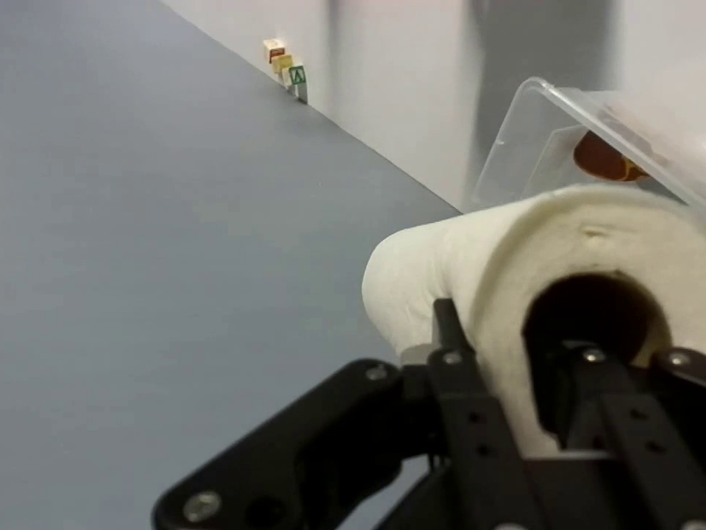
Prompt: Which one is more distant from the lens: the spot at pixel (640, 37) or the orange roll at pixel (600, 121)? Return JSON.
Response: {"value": null}

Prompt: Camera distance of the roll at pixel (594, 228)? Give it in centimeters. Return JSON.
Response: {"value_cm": 13.8}

